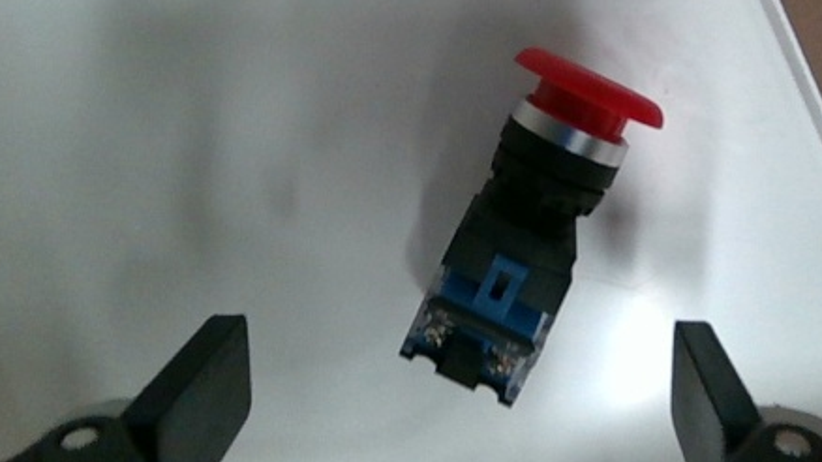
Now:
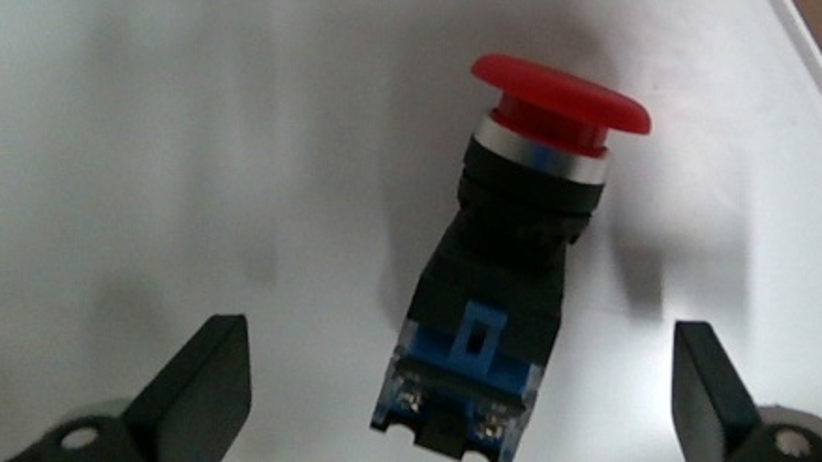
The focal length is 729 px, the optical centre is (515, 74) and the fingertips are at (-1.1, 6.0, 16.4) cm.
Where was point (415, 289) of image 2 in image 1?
[451, 240]
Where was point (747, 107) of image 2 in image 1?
[743, 117]
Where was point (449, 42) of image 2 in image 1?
[490, 34]
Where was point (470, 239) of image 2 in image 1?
[499, 202]
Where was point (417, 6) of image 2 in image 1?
[463, 1]
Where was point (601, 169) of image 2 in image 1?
[618, 155]
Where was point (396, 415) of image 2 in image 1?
[421, 348]
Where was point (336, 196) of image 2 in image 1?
[375, 160]
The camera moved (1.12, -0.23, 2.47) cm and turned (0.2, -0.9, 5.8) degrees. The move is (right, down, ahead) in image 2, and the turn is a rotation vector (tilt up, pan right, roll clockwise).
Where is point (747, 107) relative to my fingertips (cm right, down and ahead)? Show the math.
In image 1: (743, 117)
Lens distortion: small
With the camera's turn undone = (743, 117) rotated by (-0.2, 0.9, -5.8) degrees = (759, 96)
Disparity in x = 759 - 747 = 12 px
Pixels from centre = 759 - 515 = 244 px
Depth = (focal length * move right - pixels from centre * move ahead) / disparity = (729 * 1.12 - 244 * 2.47) / 12 = (816.48 - 602.68) / 12 = 213.8 / 12 = 17.8 cm
Right of the camera = (x - centre x) * depth / focal length = (747 - 515) * 17.8 / 729 = 5.7 cm
Down from the camera = (y - centre y) * depth / focal length = (107 - 74) * 17.8 / 729 = 0.8 cm
Offset = (right, down, depth) - fingertips = (5.7, 0.8, 17.8) - (-1.1, 6.0, 16.4) = (6.8, -5.2, 1.4) cm
Between the fingers? no
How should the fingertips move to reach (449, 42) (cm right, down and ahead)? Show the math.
In image 1: (490, 34)
Lens distortion: small
With the camera's turn undone = (490, 34) rotated by (-0.2, 0.9, -5.8) degrees = (498, 39)
Disparity in x = 498 - 449 = 49 px
Pixels from centre = 498 - 515 = -17 px
Depth = (focal length * move right - pixels from centre * move ahead) / disparity = (729 * 1.12 - (-17) * 2.47) / 49 = (816.48 - (-41.99)) / 49 = 858.47 / 49 = 17.5 cm
Right of the camera = (x - centre x) * depth / focal length = (449 - 515) * 17.5 / 729 = -1.6 cm
Down from the camera = (y - centre y) * depth / focal length = (42 - 74) * 17.5 / 729 = -0.8 cm
Offset = (right, down, depth) - fingertips = (-1.6, -0.8, 17.5) - (-1.1, 6.0, 16.4) = (-0.5, -6.8, 1.1) cm
Between the fingers? no
